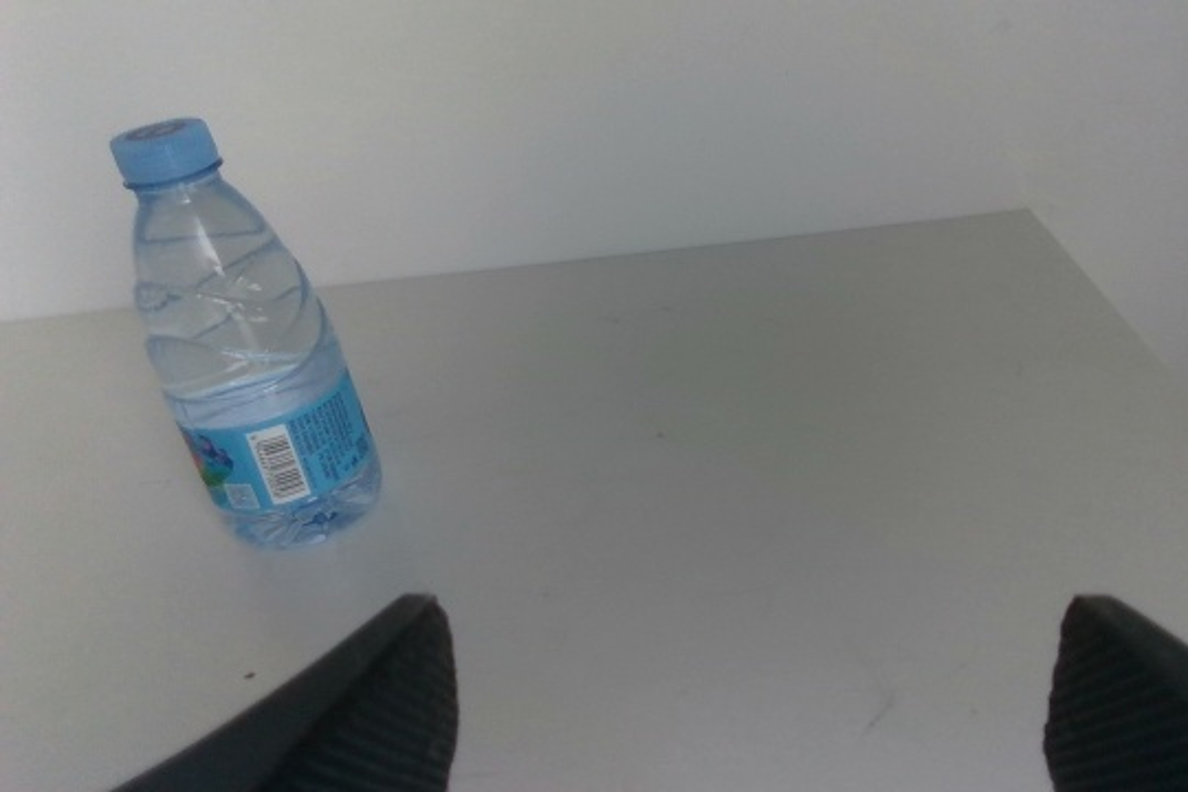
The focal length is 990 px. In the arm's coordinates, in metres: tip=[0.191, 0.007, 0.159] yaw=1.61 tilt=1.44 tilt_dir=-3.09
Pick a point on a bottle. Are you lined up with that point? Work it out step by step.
Bottle: at (243, 339)
Going straight down, the gripper lands: below the picture
Offset right in the picture: about -0.177 m
Offset up in the picture: about 0.235 m
Picture right, in the arm's axes = (cos(yaw), sin(yaw)) = (cos(1.61), sin(1.61)) = (-0.039, 0.999)
Picture up, in the arm's axes = (-sin(yaw), cos(yaw)) = (-0.999, -0.039)
Move = offset right * picture right + offset up * picture up = -0.177 * (-0.039, 0.999) + 0.235 * (-0.999, -0.039) = (-0.228, -0.186) m
Goal = tip + move = (0.191, 0.007) + (-0.228, -0.186) = (-0.037, -0.179) m
Length of the move = sqrt((-0.228)^2 + (-0.186)^2) = 0.294 m
Lined up (within 0.02 m)? 0.294 >= 0.02, so no
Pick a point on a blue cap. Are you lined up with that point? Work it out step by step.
Blue cap: at (163, 152)
Going straight down, the gripper lands: below the picture
Offset right in the picture: about -0.187 m
Offset up in the picture: about 0.243 m
Picture right, in the arm's axes = (cos(yaw), sin(yaw)) = (cos(1.61), sin(1.61)) = (-0.039, 0.999)
Picture up, in the arm's axes = (-sin(yaw), cos(yaw)) = (-0.999, -0.039)
Move = offset right * picture right + offset up * picture up = -0.187 * (-0.039, 0.999) + 0.243 * (-0.999, -0.039) = (-0.235, -0.196) m
Goal = tip + move = (0.191, 0.007) + (-0.235, -0.196) = (-0.044, -0.189) m
Length of the move = sqrt((-0.235)^2 + (-0.196)^2) = 0.306 m
Lined up (within 0.02 m)? 0.306 >= 0.02, so no
